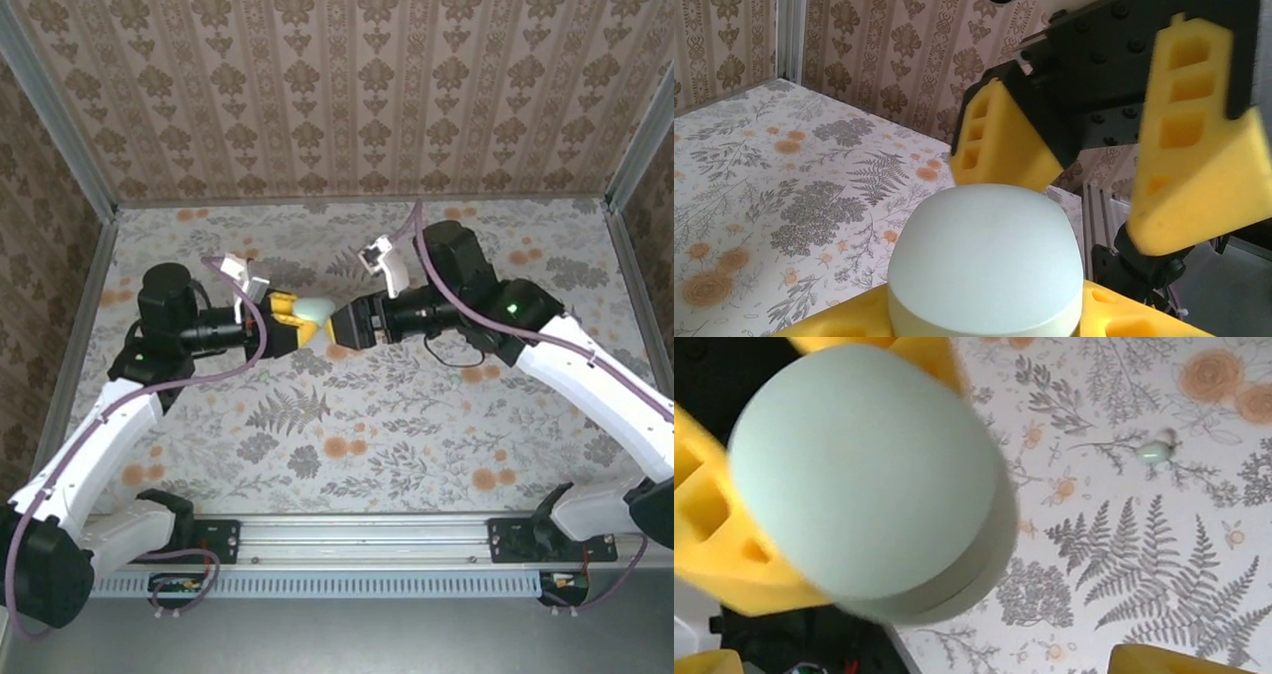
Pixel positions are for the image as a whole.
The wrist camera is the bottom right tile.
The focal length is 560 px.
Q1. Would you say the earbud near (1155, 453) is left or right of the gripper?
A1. My answer: right.

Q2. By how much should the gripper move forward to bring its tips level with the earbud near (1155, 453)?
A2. About 285 mm along the axis.

